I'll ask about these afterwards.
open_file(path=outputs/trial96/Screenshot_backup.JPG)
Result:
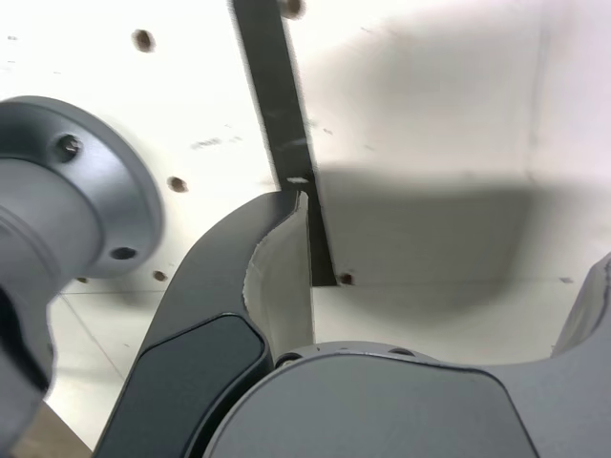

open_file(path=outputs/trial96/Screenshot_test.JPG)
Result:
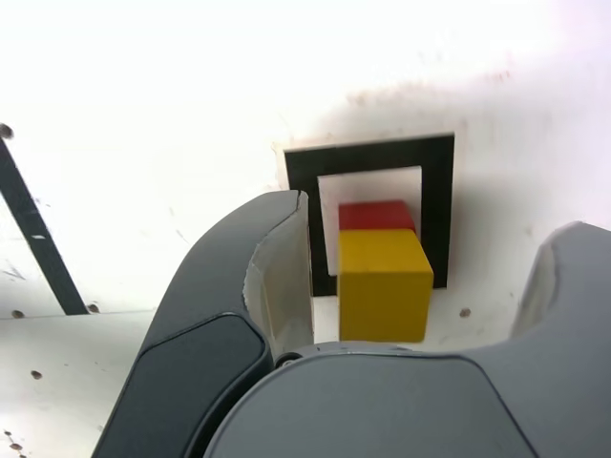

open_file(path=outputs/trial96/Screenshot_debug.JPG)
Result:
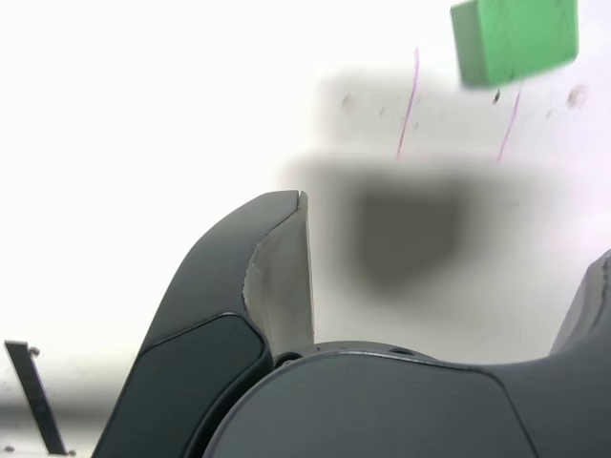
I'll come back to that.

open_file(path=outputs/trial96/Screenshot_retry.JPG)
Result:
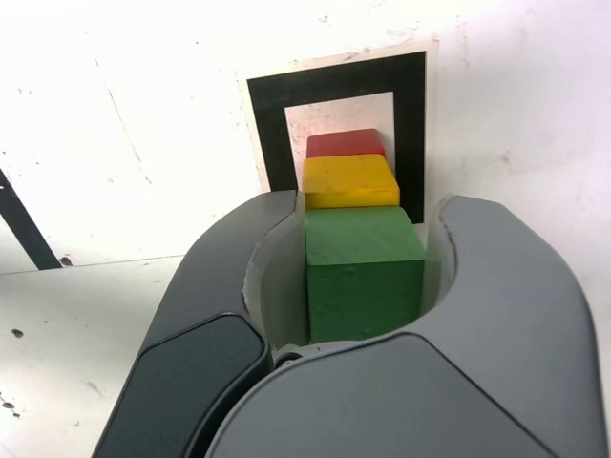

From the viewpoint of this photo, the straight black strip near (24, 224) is 0.259 meters away.
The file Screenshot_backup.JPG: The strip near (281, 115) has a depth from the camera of 0.162 meters.
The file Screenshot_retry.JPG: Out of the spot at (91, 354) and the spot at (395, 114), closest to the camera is the spot at (395, 114).
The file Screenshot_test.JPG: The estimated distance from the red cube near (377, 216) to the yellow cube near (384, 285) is 0.058 meters.
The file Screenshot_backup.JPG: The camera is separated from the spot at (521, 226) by 0.173 meters.
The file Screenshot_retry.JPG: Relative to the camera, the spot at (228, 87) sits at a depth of 0.207 meters.
